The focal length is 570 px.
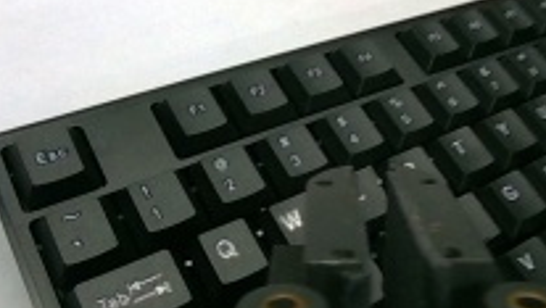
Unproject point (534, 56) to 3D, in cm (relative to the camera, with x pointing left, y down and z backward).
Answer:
(-9.0, -3.4, -19.2)

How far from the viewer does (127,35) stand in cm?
20.0

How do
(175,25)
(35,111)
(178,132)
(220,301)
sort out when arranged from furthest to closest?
(175,25)
(35,111)
(178,132)
(220,301)

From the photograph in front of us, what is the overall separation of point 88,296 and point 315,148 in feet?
0.220

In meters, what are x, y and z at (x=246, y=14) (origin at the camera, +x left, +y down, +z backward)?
(0.009, -0.052, -0.216)

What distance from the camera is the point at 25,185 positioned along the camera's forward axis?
139mm

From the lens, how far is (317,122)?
0.537 feet

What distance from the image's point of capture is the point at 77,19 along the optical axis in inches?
7.92

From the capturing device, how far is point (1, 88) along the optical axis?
18.0 centimetres

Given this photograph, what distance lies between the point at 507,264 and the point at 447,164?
1.32 inches

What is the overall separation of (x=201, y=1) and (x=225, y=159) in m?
0.089

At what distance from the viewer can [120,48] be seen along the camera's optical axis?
0.196m

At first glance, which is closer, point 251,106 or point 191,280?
point 191,280

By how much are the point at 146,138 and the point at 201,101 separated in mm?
18

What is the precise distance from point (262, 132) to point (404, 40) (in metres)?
0.065

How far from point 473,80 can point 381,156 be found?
47mm

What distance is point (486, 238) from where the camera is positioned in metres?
0.148

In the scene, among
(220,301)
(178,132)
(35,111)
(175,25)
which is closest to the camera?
(220,301)

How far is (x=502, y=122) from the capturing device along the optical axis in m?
0.172

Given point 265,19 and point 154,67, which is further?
point 265,19

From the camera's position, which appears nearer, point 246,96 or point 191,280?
point 191,280

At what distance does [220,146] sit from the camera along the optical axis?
0.157m

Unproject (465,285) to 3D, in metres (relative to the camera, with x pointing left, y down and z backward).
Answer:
(-0.025, 0.017, -0.071)
